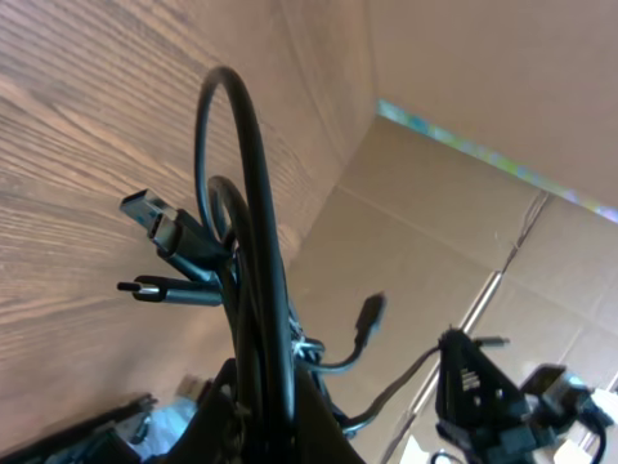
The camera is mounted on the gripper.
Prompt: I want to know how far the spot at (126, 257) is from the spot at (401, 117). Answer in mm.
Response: roughly 820 millimetres

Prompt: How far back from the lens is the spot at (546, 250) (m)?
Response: Close to 0.986 metres.

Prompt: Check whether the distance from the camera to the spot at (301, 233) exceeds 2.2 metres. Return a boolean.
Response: false

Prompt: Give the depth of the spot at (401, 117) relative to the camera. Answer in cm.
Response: 107.2 centimetres or so.

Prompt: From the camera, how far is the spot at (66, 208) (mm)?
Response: Around 337 millimetres.

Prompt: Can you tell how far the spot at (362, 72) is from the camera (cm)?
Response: Looks like 82.8 centimetres.

